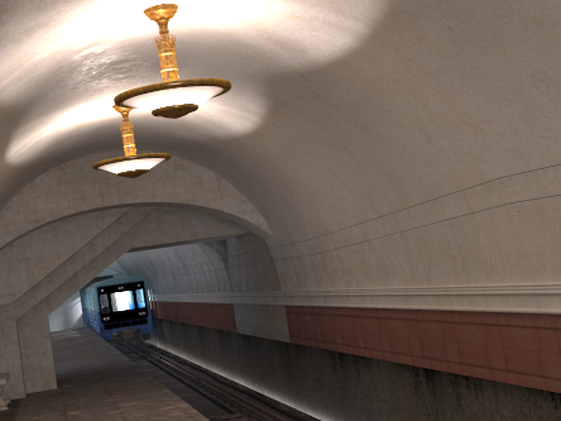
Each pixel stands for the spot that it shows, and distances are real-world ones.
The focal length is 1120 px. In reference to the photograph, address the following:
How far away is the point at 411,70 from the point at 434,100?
387 millimetres

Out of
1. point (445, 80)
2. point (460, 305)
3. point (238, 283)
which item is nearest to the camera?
point (445, 80)

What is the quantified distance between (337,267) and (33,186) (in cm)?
567

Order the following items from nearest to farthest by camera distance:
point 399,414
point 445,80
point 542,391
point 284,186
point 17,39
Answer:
point 17,39
point 445,80
point 542,391
point 399,414
point 284,186

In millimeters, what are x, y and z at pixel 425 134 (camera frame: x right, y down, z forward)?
(1363, -718, 10679)

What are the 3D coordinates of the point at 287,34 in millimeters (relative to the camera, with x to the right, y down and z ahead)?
(61, -1613, 10280)

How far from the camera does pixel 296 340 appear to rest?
19.6m

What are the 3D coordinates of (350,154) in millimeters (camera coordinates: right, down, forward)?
(800, -639, 12920)

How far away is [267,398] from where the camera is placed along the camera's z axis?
918 inches

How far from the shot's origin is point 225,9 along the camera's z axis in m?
9.73

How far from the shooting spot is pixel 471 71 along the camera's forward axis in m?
8.89

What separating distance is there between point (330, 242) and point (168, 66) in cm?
700

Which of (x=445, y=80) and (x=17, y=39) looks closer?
(x=17, y=39)

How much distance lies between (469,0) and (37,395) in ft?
46.6

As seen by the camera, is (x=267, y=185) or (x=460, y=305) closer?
(x=460, y=305)

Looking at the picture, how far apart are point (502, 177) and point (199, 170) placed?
10048 mm

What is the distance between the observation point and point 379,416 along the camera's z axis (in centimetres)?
1550

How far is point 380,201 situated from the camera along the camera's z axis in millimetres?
13073

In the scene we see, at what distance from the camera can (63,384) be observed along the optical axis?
21434 mm

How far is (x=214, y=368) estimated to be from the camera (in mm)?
31061

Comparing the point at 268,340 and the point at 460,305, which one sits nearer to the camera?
the point at 460,305

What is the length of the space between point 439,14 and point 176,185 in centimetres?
1111

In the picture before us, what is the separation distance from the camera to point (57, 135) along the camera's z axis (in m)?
15.1
